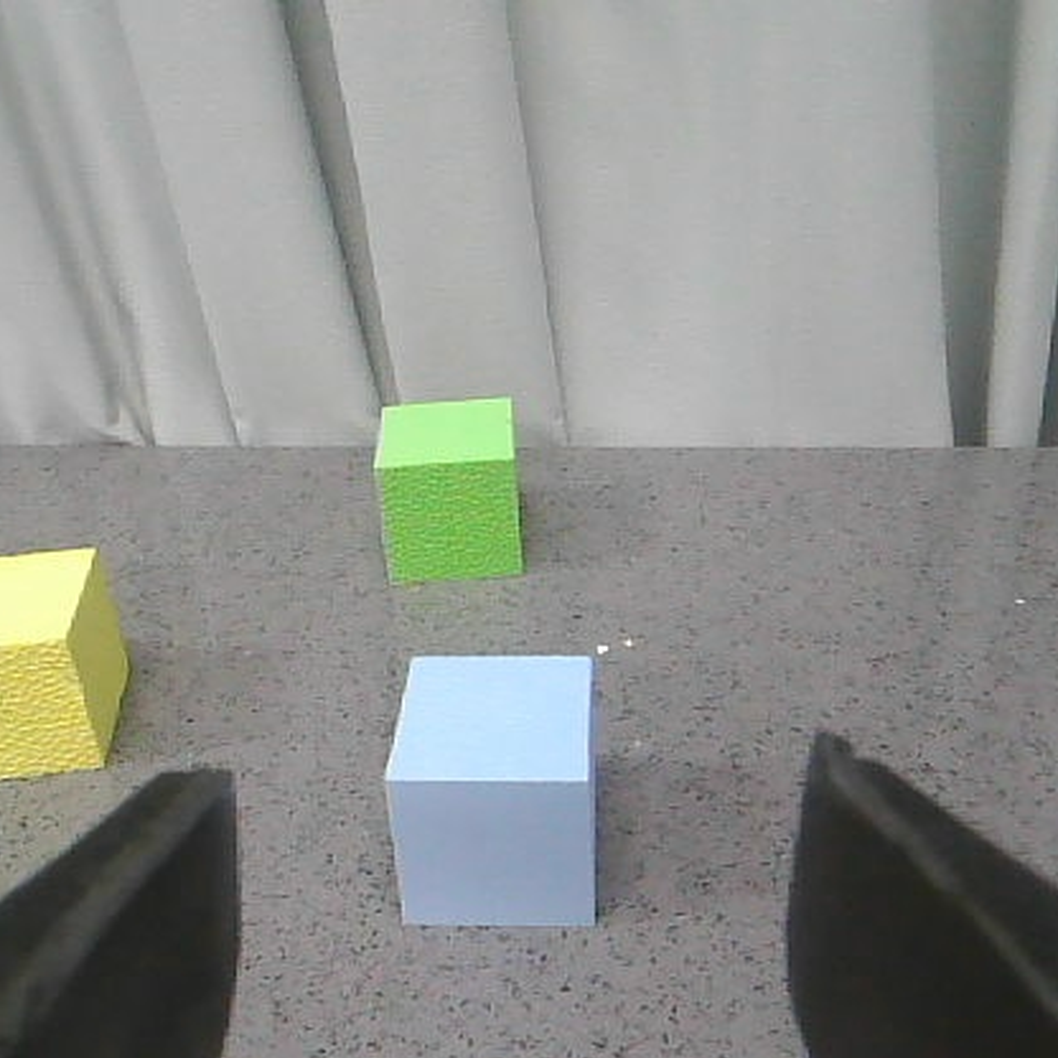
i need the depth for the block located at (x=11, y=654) Roughly 43.6 cm
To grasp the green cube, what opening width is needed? Roughly 5.8 cm
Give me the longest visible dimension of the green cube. Roughly 8.2 cm
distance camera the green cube Roughly 53.0 cm
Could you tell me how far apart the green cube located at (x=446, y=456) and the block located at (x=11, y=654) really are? Roughly 19.0 cm
